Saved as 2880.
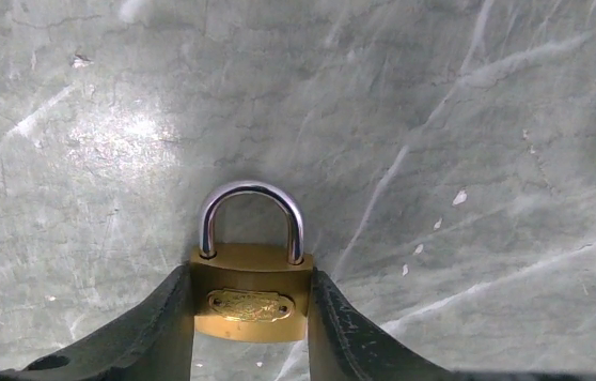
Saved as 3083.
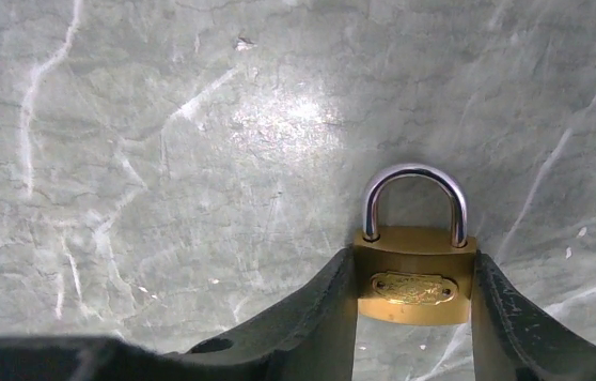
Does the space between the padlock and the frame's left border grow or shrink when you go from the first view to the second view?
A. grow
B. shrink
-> A
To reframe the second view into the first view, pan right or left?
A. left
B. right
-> B
